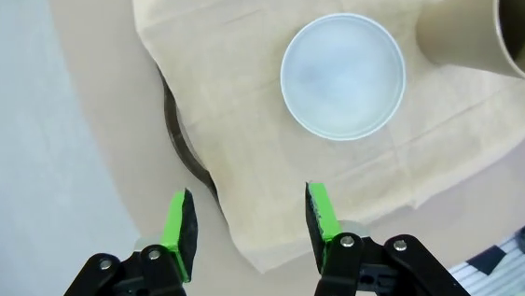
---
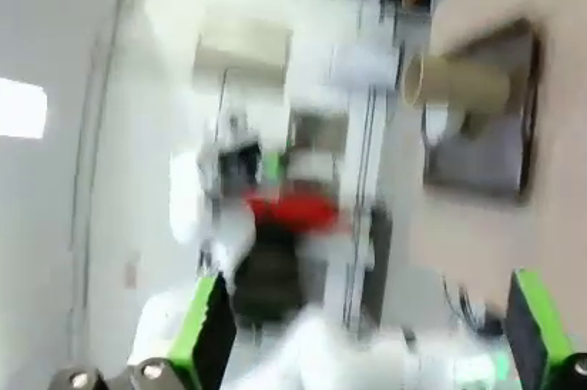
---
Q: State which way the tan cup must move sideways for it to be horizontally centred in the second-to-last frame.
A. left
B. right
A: A. left
